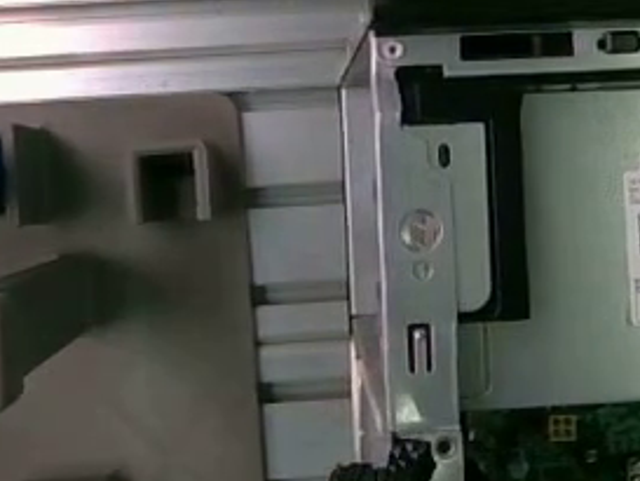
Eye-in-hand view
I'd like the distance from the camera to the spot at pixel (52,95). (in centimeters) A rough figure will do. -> 38
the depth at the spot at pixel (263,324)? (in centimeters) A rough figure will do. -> 38
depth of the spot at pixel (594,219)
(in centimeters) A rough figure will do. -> 22
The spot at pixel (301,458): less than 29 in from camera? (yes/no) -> Yes
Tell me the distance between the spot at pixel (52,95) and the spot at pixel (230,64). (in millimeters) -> 74
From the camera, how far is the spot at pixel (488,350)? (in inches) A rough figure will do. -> 9
